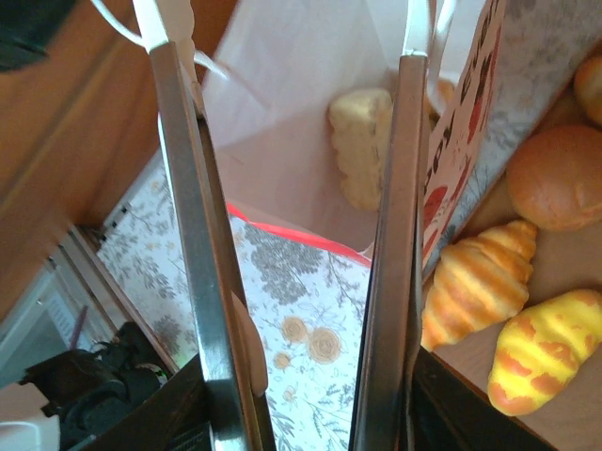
lateral correction for the fake bread @ [362, 147] = 5 centimeters to the right
lateral correction for the round bun @ [559, 178] = 21 centimeters to the right
forward reach from the fingertips to the fake bread @ [362, 147] = 25 centimeters
